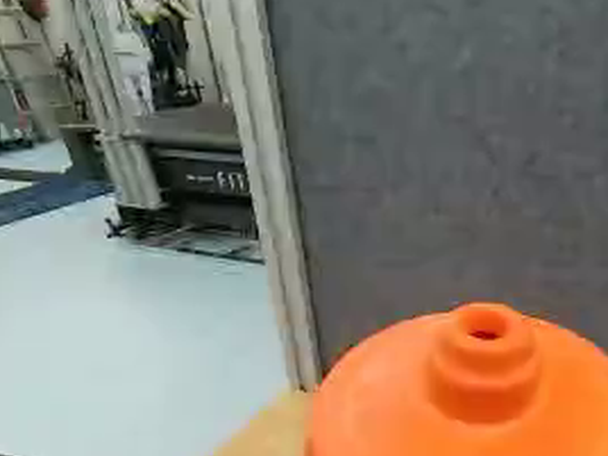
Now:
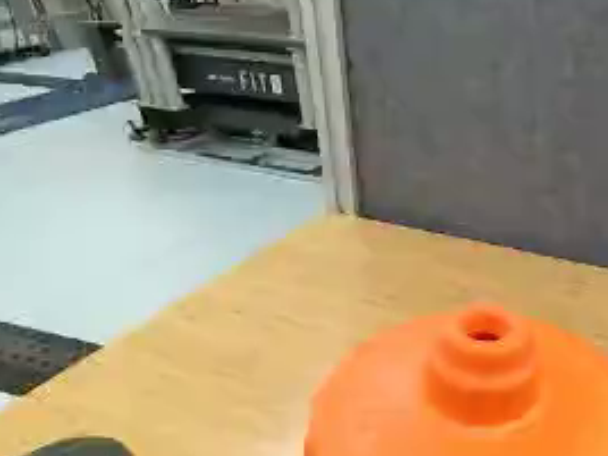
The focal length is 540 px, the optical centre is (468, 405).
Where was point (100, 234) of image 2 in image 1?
[72, 340]
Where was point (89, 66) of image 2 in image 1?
[69, 162]
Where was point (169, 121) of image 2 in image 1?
[147, 218]
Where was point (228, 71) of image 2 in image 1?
[206, 172]
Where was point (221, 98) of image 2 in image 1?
[200, 196]
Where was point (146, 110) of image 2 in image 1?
[124, 209]
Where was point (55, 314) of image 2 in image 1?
[18, 433]
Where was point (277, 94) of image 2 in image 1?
hidden
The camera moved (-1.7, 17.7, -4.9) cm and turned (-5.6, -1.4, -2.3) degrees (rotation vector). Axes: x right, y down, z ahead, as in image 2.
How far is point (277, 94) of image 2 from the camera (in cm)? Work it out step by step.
Match in image 1: hidden, so can't triangulate
Estimated depth ≈ 266.1 cm
